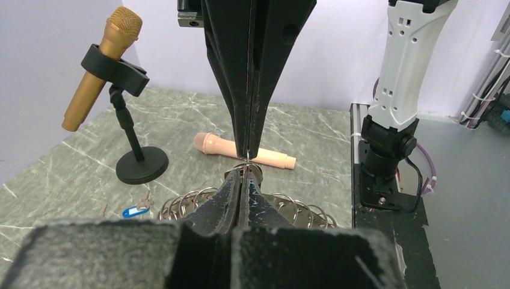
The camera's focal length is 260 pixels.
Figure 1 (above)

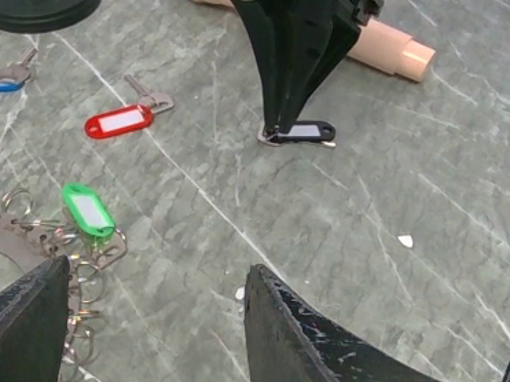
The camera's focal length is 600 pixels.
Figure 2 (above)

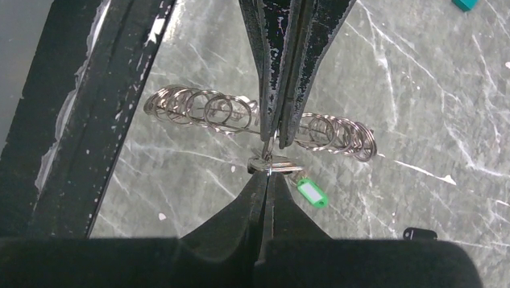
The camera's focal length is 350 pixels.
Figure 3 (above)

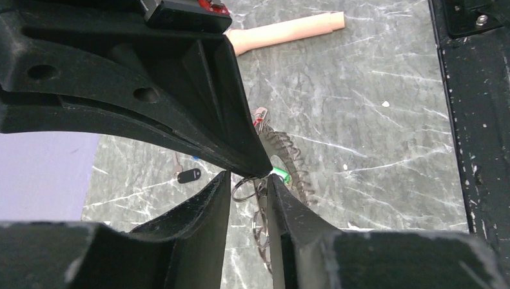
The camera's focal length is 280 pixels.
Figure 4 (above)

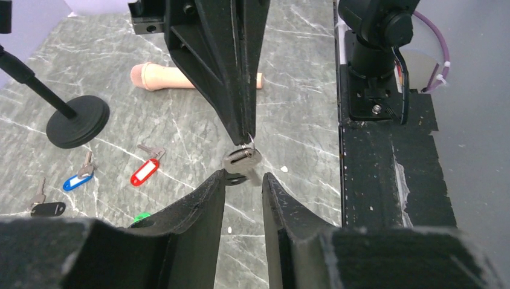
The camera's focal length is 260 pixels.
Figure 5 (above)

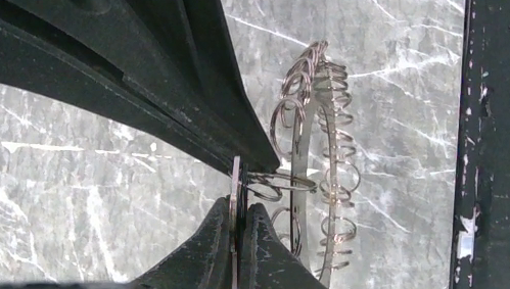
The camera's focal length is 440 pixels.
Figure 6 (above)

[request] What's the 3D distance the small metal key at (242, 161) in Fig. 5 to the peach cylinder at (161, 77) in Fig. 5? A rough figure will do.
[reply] The distance is about 14 in.
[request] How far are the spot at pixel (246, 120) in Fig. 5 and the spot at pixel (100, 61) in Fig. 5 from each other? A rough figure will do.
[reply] ~22 in
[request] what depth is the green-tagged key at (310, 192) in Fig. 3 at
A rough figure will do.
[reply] Somewhere near 18 in.
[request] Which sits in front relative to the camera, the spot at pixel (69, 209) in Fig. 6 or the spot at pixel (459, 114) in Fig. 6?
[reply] I'd say the spot at pixel (459, 114) in Fig. 6.
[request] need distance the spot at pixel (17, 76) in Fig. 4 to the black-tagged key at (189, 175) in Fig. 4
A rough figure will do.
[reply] The distance is about 17 in.
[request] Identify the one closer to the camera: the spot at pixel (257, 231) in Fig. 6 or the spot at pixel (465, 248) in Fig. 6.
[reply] The spot at pixel (257, 231) in Fig. 6, I think.
